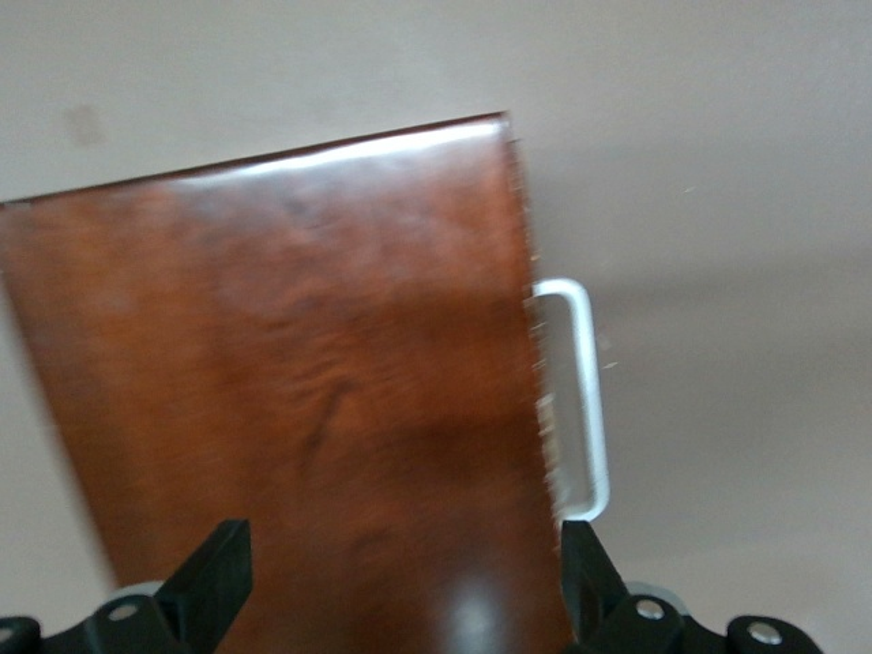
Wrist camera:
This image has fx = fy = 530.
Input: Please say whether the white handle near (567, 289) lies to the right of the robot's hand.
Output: yes
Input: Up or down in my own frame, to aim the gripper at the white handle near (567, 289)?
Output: up
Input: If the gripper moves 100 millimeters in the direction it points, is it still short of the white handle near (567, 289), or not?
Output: yes
